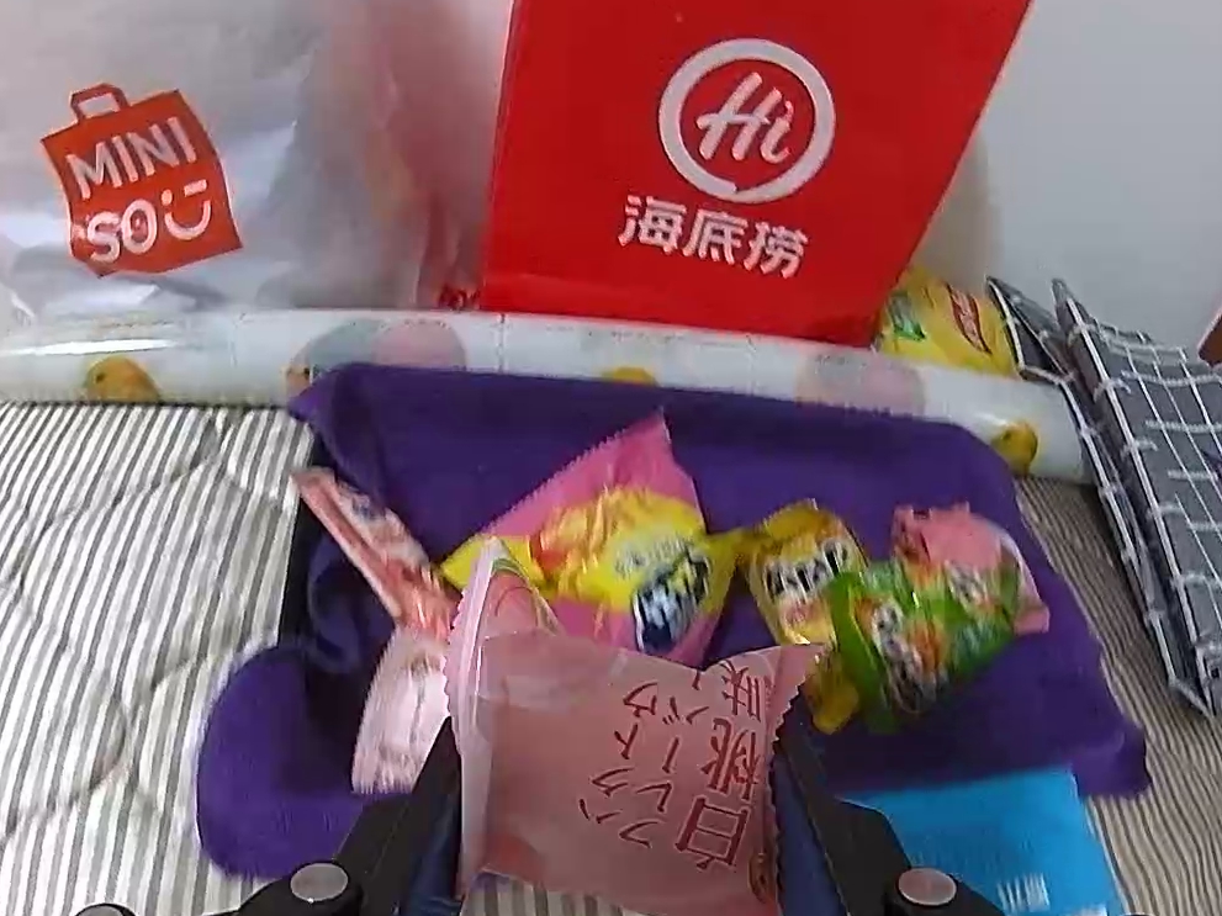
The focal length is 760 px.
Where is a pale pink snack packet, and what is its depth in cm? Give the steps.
Pixel: (618, 774)
Opposite edges: (451, 709), (768, 785)
Span in the image = √((768 - 451)² + (785 - 709)²) = 326 px
Actual span ≈ 4.5 cm
Distance = focal length · actual span / span in the image = 760 · 4.5 / 326 = 10.5 cm
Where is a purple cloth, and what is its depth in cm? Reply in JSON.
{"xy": [446, 446], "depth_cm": 33.2}
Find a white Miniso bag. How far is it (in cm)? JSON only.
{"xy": [159, 95], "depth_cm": 22.4}
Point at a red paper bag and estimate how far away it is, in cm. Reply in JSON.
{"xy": [747, 84], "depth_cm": 29.9}
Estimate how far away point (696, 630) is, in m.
0.265
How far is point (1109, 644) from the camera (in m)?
0.365
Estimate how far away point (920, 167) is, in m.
0.330
